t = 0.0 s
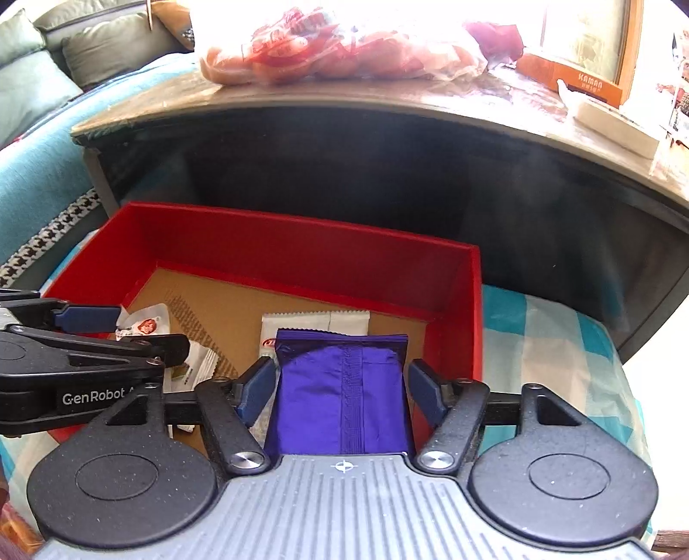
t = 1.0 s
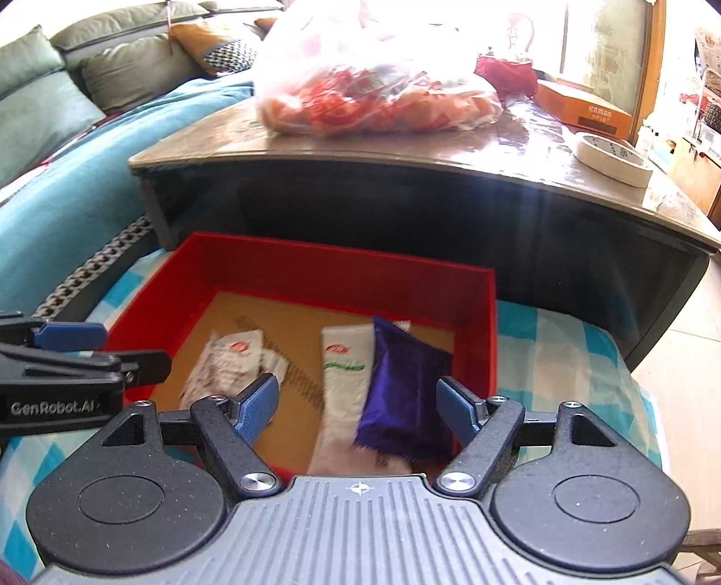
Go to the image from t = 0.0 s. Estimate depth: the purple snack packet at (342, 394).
It's roughly 12.5 cm from the lens.
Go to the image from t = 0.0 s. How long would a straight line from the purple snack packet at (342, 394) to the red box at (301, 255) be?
Somewhere around 11.9 cm.
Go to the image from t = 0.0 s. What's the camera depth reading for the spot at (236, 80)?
It's about 19.3 cm away.
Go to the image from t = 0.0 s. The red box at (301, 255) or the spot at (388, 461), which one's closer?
the spot at (388, 461)
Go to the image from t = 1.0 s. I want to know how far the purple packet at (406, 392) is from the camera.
That's 21.5 cm.
